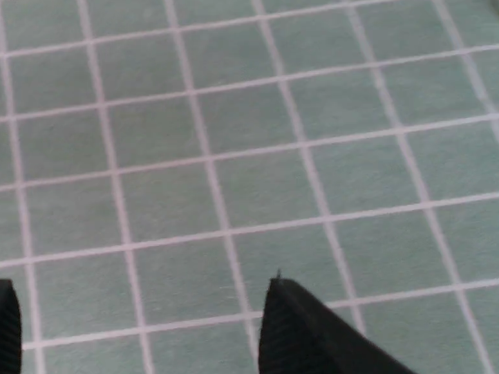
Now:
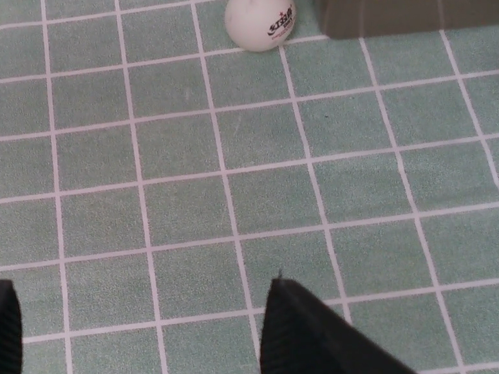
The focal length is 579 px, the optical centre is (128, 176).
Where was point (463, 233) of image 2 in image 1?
[451, 147]
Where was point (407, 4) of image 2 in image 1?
out of view
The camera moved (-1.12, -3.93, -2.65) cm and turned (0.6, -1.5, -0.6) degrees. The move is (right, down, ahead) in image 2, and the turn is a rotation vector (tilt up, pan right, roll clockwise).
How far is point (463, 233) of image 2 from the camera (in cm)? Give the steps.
In image 1: (451, 147)
Lens distortion: small
With the camera's turn undone = (451, 147) rotated by (-0.6, 1.5, 0.6) degrees = (471, 156)
Shift in y = 156 - 233 = -77 px
Pixels from centre = 156 - 176 = -20 px
Depth = (focal length * move down - pixels from centre * move ahead) / shift = (579 * (-3.93) - (-20) * (-2.65)) / (-77) = (-2275.47 - 53) / (-77) = -2328.47 / (-77) = 30.2 cm
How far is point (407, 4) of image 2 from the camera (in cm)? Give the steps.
In image 1: out of view, so can't triangulate
Estimated depth ~ 30.6 cm
